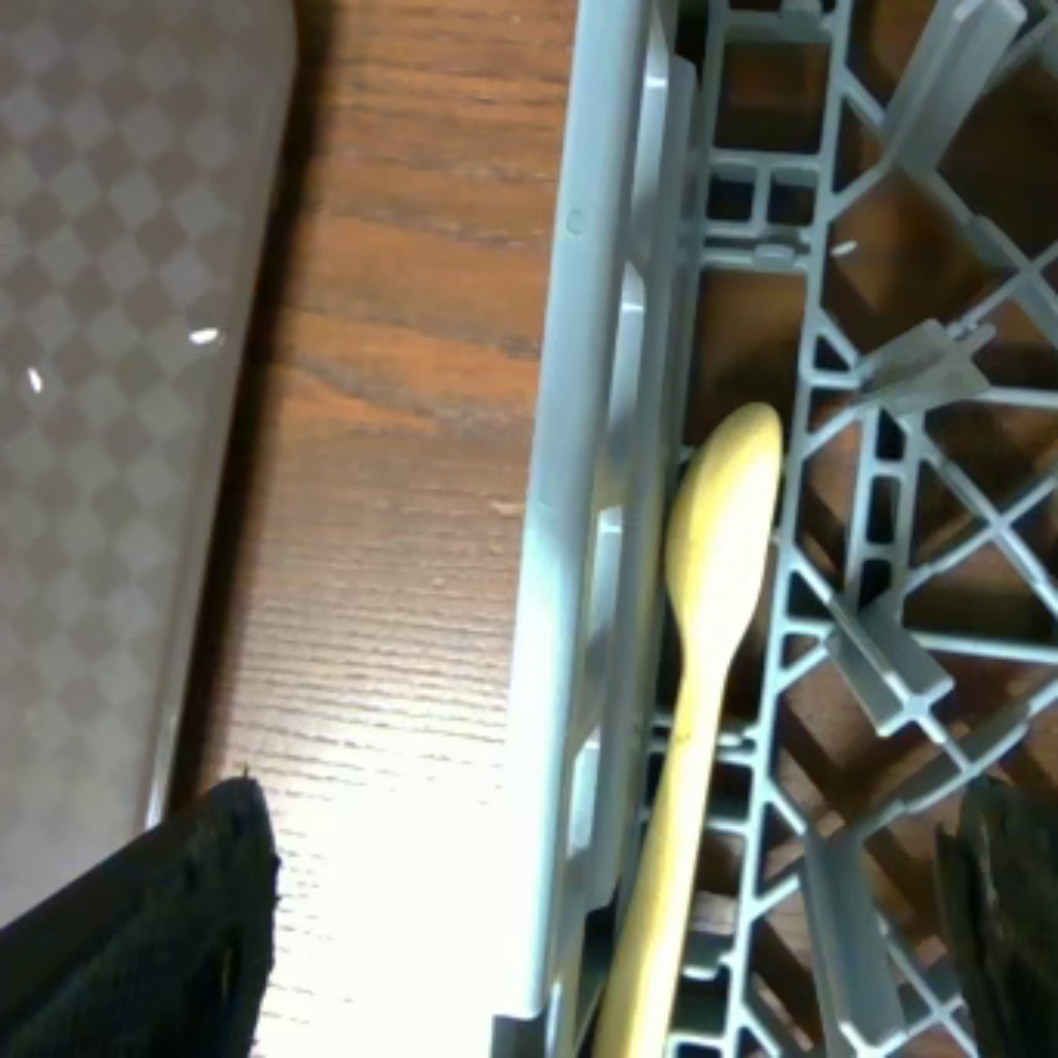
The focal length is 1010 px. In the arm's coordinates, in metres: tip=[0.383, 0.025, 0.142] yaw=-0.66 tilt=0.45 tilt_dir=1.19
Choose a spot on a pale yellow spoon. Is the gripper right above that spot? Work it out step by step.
Pale yellow spoon: at (725, 502)
Going straight down, the gripper lands at: (674, 658)
Gap right in the image ≈ 0.010 m
Gap up in the image ≈ 0.034 m
Image right, in the arm's axes = (cos(yaw), sin(yaw)) = (cos(-0.66), sin(-0.66)) = (0.790, -0.613)
Image up, in the arm's axes = (-sin(yaw), cos(yaw)) = (0.613, 0.790)
Move = gap right × image right + gap up × image up = 0.010 × (0.790, -0.613) + 0.034 × (0.613, 0.790) = (0.029, 0.021) m
Goal = tip + move = (0.383, 0.025) + (0.029, 0.021) = (0.412, 0.046) m
Length of the move = √(0.029² + 0.021²) = 0.036 m
Lined up (within 0.02 m)? 0.036 ≥ 0.02, so no
